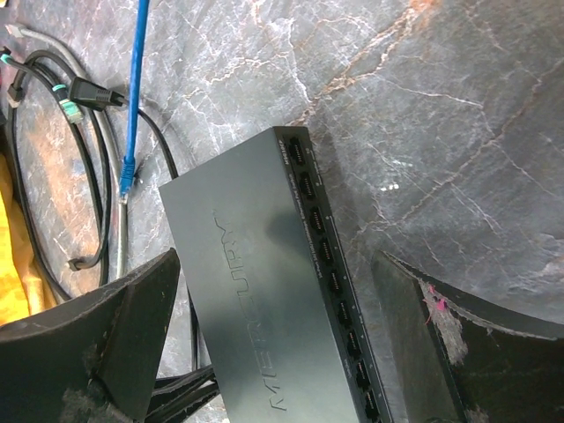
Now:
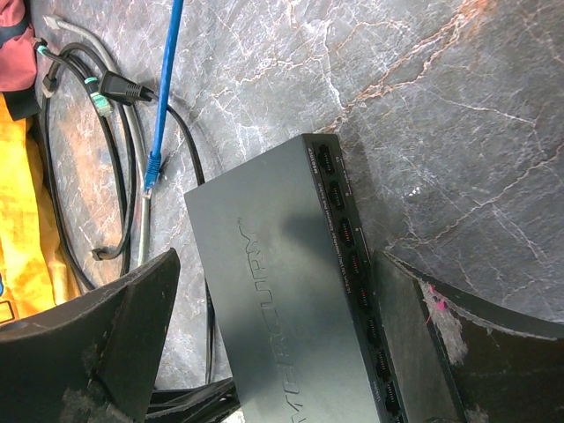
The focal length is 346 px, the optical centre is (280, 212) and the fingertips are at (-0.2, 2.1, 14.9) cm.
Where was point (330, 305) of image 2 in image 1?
[303, 290]
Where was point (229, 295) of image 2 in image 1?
[207, 286]
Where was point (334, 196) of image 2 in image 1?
[305, 186]
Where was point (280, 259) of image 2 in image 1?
[255, 248]
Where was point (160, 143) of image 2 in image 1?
[134, 147]
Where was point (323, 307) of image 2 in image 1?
[297, 293]
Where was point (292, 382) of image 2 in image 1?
[269, 366]
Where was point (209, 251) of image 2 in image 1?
[185, 244]
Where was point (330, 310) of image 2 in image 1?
[303, 295]
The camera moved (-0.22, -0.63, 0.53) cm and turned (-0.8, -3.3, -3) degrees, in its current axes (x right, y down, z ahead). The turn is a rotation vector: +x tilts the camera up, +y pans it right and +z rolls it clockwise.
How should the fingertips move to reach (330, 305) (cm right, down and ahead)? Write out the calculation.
In image 1: (303, 290)
Lens distortion: small
With the camera's turn undone = (303, 290) rotated by (0.8, 3.3, 3) degrees = (319, 287)
Disparity in y = 287 − 305 = -18 px
Pixels from centre = 287 − 212 = 75 px
Depth = (focal length × move down − pixels from centre × move ahead) / disparity = (346 × (-0.63) − 75 × 0.53) / (-18) = (-217.98 − 39.75) / (-18) = -257.73 / (-18) = 14.3 cm
Right of the camera = (x − centre x) × depth / focal length = (330 − 280) × 14.3 / 346 = 2.1 cm
Down from the camera = (y − centre y) × depth / focal length = (305 − 212) × 14.3 / 346 = 3.8 cm
Offset = (right, down, depth) − fingertips = (2.1, 3.8, 14.3) − (-0.2, 2.1, 14.9) = (2.3, 1.7, -0.6) cm
Between the fingers? maybe
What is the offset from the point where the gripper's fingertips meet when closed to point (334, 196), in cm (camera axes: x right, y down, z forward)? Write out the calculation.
In image 1: (305, 186)
Lens distortion: small
With the camera's turn undone = (305, 186) rotated by (0.8, 3.3, 3) degrees = (327, 183)
Disparity in y = 183 − 196 = -13 px
Pixels from centre = 183 − 212 = -29 px
Depth = (focal length × move down − pixels from centre × move ahead) / disparity = (346 × (-0.63) − (-29) × 0.53) / (-13) = (-217.98 − (-15.37)) / (-13) = -202.61 / (-13) = 15.6 cm
Right of the camera = (x − centre x) × depth / focal length = (334 − 280) × 15.6 / 346 = 2.4 cm
Down from the camera = (y − centre y) × depth / focal length = (196 − 212) × 15.6 / 346 = -0.7 cm
Offset = (right, down, depth) − fingertips = (2.4, -0.7, 15.6) − (-0.2, 2.1, 14.9) = (2.6, -2.8, 0.7) cm
Between the fingers? no
